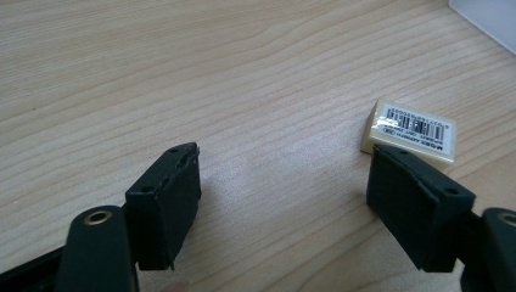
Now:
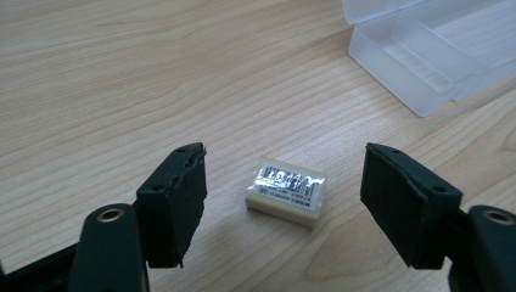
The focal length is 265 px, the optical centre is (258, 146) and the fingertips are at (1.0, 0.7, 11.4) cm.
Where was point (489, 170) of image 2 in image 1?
out of view
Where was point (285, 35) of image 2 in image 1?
out of view
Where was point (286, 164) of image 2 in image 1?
[409, 107]
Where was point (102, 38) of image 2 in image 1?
out of view
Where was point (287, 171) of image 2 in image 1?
[410, 113]
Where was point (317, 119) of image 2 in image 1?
[422, 70]
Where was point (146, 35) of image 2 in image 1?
out of view
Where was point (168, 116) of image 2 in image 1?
[261, 57]
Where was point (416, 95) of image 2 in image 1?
out of view
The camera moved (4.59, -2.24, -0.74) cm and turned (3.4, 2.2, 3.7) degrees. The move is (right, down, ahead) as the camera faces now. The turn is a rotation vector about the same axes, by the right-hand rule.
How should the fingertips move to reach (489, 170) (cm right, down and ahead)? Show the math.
Match in image 1: out of view, so can't triangulate
Estimated depth ≈ 13.5 cm
Right of the camera ≈ 11.9 cm
Down from the camera ≈ 1.3 cm
Offset = (right, down, depth) - fingertips = (11.9, 1.3, 13.5) - (1.0, 0.7, 11.4) = (10.9, 0.6, 2.1) cm
Between the fingers? no
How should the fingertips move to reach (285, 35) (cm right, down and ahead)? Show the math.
Match in image 1: out of view, so can't triangulate
Estimated depth ≈ 19.7 cm
Right of the camera = (x - centre x) × depth / focal length = (285 - 258) × 19.7 / 265 = 2.0 cm
Down from the camera = (y - centre y) × depth / focal length = (35 - 146) × 19.7 / 265 = -8.3 cm
Offset = (right, down, depth) - fingertips = (2.0, -8.3, 19.7) - (1.0, 0.7, 11.4) = (1.0, -9.0, 8.3) cm
Between the fingers? no
